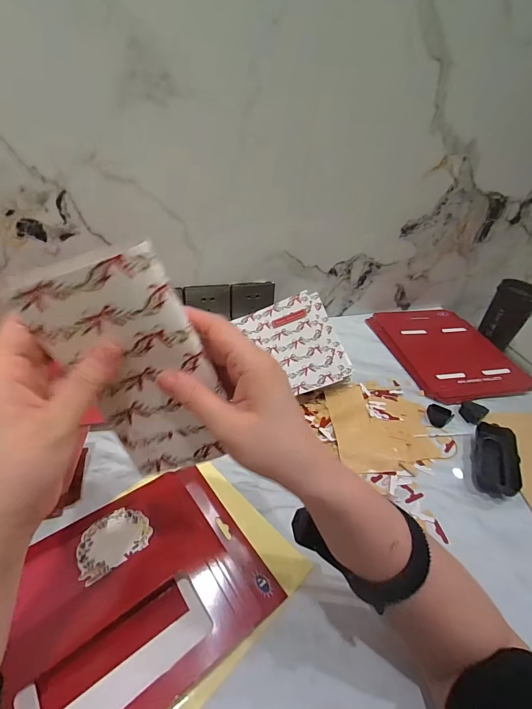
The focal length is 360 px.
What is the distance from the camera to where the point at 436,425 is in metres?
0.563

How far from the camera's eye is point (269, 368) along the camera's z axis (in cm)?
23.8

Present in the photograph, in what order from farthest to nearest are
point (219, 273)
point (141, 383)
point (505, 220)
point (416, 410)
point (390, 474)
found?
1. point (505, 220)
2. point (219, 273)
3. point (416, 410)
4. point (390, 474)
5. point (141, 383)

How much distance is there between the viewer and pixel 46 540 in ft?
1.269

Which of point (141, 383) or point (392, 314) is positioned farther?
point (392, 314)

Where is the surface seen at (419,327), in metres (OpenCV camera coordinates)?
(0.328, -0.058, 0.753)

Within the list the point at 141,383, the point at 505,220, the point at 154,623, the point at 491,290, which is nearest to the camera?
the point at 141,383

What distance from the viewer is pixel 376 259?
717 millimetres

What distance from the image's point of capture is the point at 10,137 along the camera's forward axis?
45.8cm

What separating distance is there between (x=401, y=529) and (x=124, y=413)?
22.3 centimetres

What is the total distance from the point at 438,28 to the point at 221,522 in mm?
719

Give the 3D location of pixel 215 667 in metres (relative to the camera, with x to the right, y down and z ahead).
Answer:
(-0.043, 0.270, 0.316)

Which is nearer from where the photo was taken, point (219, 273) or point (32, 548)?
point (32, 548)

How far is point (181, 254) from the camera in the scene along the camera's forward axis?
1.987 feet

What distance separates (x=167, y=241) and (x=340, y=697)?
60.0cm

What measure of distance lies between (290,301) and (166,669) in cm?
49.5

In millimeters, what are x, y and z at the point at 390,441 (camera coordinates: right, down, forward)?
(181, 125, 515)

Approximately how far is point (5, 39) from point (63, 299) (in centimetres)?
43.5

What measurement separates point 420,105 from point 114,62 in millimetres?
443

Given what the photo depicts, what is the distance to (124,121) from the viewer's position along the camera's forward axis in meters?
0.484

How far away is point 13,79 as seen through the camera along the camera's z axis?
43.9cm

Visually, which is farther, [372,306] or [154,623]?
[372,306]

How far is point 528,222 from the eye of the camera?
752mm
